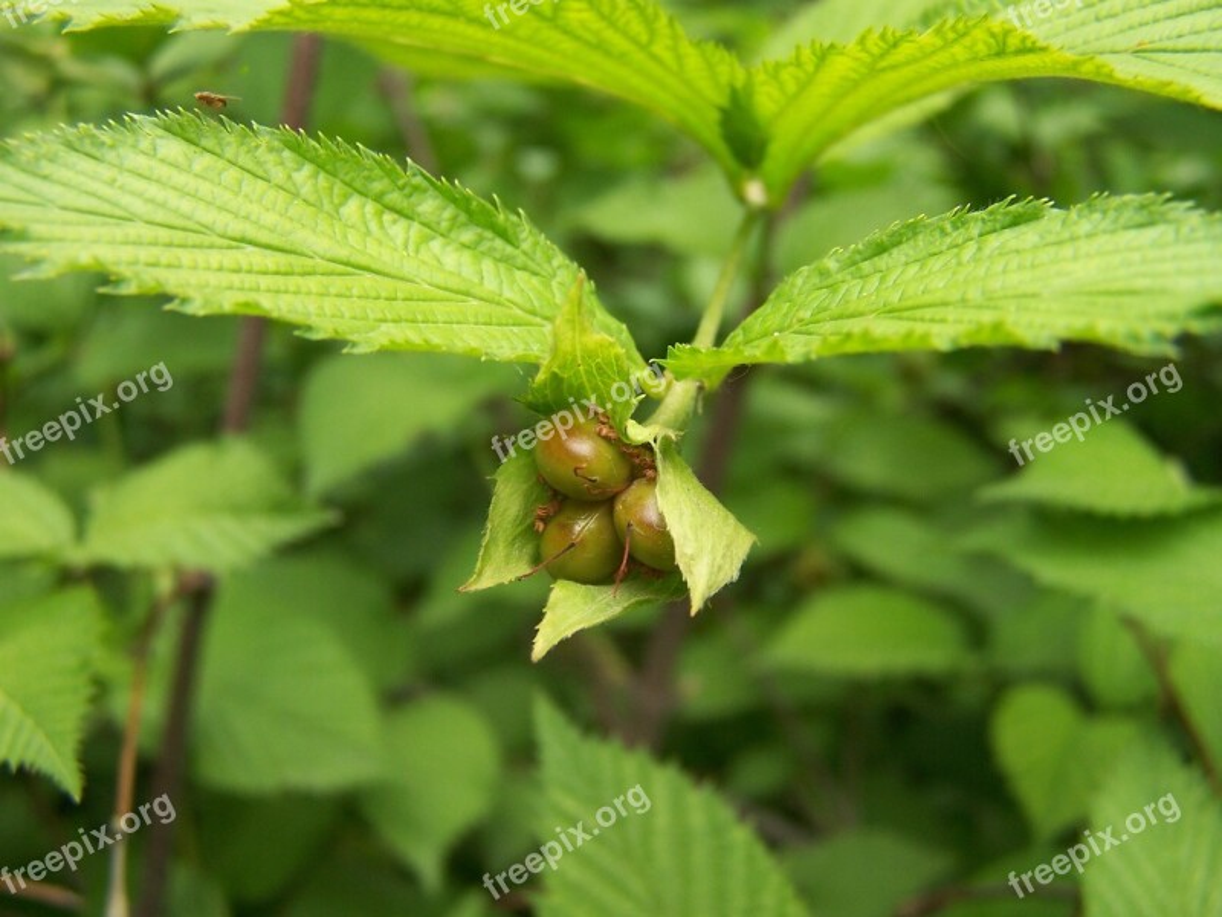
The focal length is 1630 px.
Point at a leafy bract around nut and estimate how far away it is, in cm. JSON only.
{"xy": [698, 528], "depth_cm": 12.6}
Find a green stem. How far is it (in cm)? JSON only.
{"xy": [707, 329], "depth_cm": 14.1}
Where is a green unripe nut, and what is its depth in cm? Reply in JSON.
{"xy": [645, 526], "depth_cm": 12.8}
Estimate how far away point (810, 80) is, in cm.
14.5
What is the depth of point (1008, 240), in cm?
13.1
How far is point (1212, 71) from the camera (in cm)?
13.7
